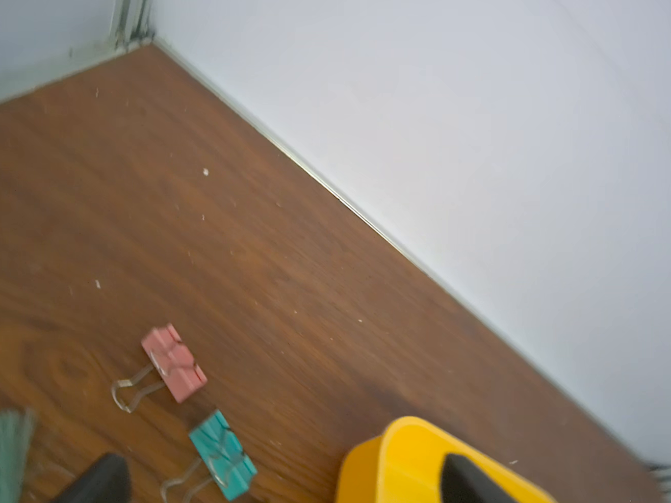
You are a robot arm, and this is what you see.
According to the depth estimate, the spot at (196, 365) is 25.7 centimetres from the camera.
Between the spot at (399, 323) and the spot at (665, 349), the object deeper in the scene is the spot at (665, 349).
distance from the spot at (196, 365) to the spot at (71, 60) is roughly 33.3 centimetres
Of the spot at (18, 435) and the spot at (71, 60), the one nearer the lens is the spot at (18, 435).
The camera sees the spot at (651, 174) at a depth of 44.7 centimetres.
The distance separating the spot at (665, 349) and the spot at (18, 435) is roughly 75.2 centimetres.
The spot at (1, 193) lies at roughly 22.5 centimetres from the camera.
